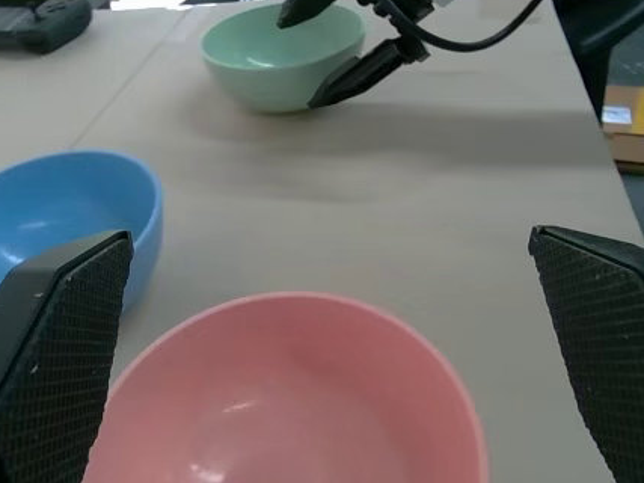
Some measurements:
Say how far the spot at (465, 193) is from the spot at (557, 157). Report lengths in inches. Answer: 2.8
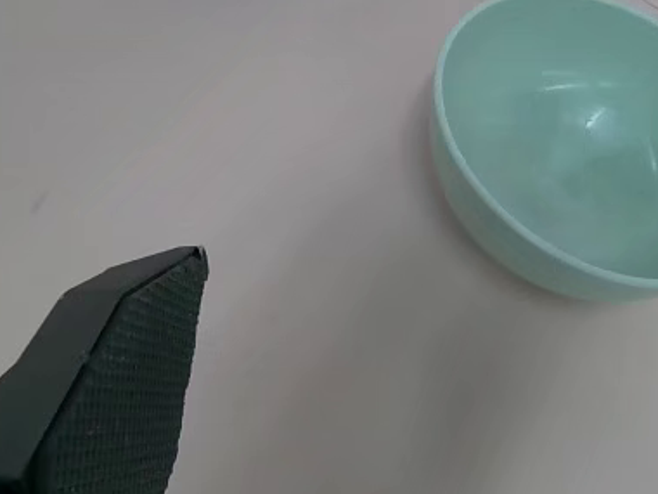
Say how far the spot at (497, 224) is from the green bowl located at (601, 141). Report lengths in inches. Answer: 4.0
